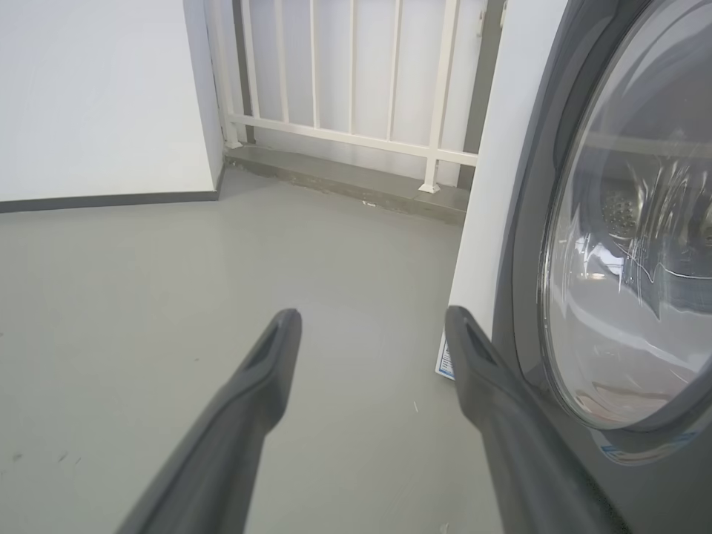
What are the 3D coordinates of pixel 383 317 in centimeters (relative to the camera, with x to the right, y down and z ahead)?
(6.5, 12.1, 87.4)

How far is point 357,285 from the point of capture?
0.980m

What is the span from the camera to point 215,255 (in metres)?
1.097

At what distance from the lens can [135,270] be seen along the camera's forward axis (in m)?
1.030

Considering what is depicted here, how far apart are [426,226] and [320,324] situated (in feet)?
2.056

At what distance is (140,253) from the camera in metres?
1.112

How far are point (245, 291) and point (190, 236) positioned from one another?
39.3 centimetres

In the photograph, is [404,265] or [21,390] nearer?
[21,390]

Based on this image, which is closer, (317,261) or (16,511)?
(16,511)

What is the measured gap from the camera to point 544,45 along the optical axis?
410mm

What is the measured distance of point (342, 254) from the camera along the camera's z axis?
1.119 meters

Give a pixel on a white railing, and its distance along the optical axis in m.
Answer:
[349, 81], 1.392 m

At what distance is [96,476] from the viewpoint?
546 millimetres

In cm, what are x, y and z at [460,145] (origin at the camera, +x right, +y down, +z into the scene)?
(38.5, -44.8, 131.7)

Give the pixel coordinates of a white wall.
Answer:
(46, 96)

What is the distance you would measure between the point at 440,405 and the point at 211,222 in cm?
100.9

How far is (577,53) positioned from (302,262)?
840 millimetres

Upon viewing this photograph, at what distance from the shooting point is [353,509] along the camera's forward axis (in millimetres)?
517

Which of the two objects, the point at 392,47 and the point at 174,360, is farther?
the point at 392,47
